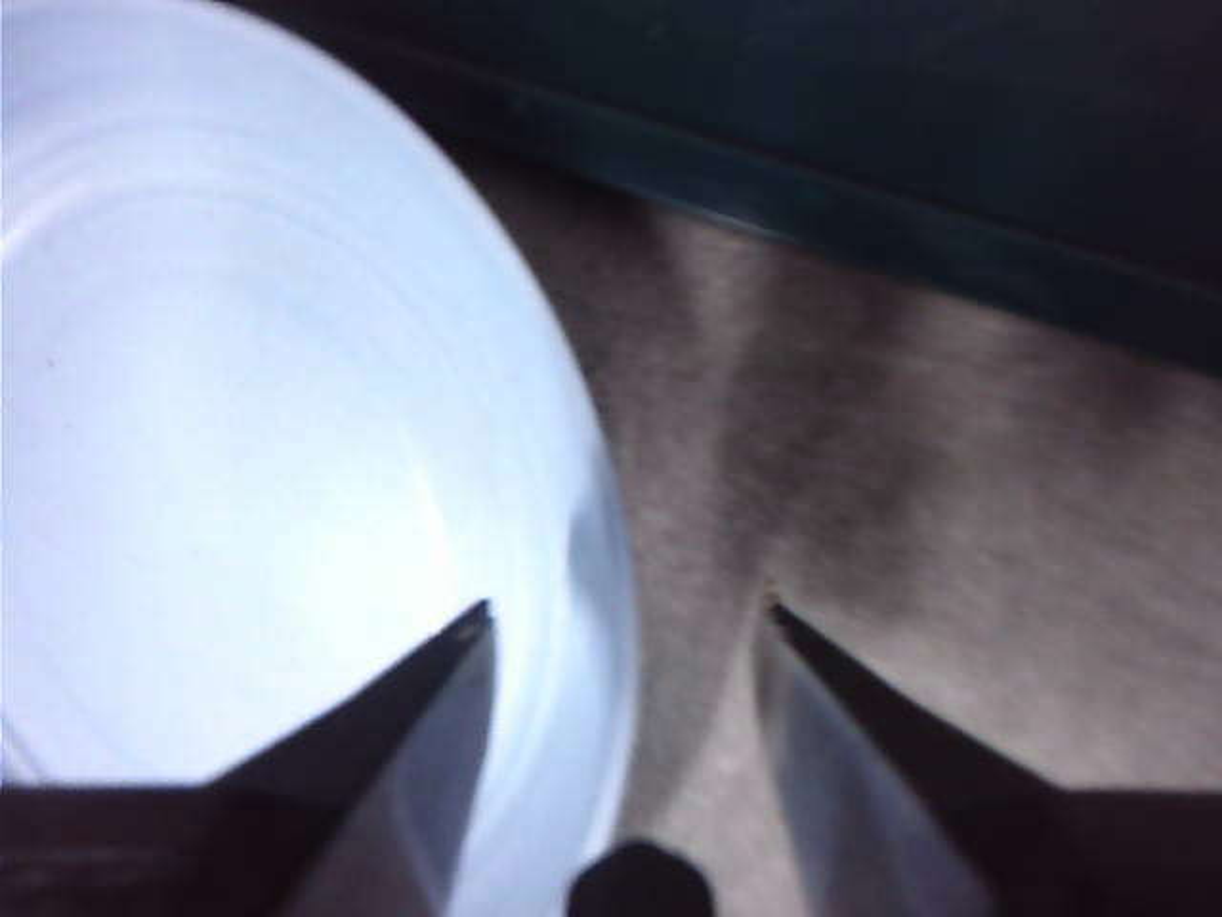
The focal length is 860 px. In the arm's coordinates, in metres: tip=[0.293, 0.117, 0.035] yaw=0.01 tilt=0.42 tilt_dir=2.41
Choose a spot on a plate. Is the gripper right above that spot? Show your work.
Plate: at (231, 383)
Spot straight below the gripper: (678, 616)
Gap right in the picture: about -0.087 m
Gap up in the picture: about 0.039 m
Picture right, in the arm's axes = (cos(yaw), sin(yaw)) = (cos(0.01), sin(0.01)) = (1.000, 0.010)
Picture up, in the arm's axes = (-sin(yaw), cos(yaw)) = (-0.010, 1.000)
Move = gap right * picture right + gap up * picture up = -0.087 * (1.000, 0.010) + 0.039 * (-0.010, 1.000) = (-0.087, 0.038) m
Goal = tip + move = (0.293, 0.117) + (-0.087, 0.038) = (0.206, 0.155) m
Length of the move = sqrt((-0.087)^2 + 0.038^2) = 0.095 m
Lined up (within 0.02 m)? 0.095 >= 0.02, so no
